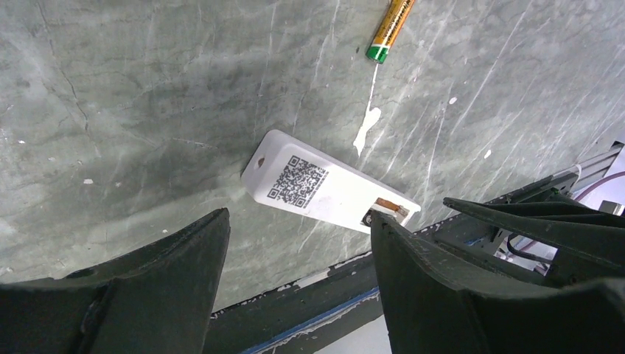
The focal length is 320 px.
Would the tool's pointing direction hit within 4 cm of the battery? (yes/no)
no

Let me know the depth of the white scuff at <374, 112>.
~20.1 cm

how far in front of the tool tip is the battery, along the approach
~8.0 cm

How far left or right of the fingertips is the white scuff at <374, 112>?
right by 4.5 cm

